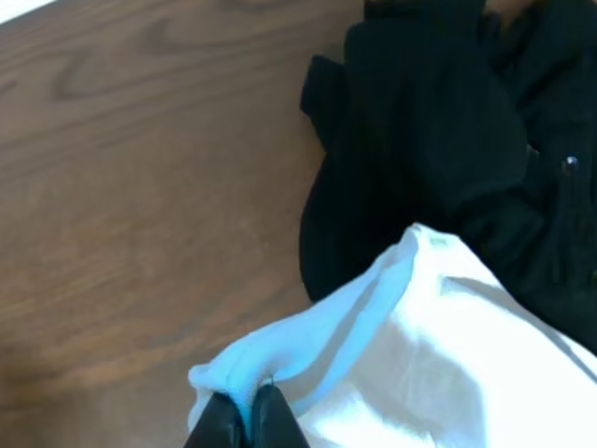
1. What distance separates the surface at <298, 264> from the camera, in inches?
16.2in.
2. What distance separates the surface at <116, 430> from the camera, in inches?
15.4in.
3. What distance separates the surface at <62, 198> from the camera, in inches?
17.1in.
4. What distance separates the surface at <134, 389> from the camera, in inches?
15.6in.
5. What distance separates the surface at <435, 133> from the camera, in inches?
13.4in.
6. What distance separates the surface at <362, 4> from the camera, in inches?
18.0in.
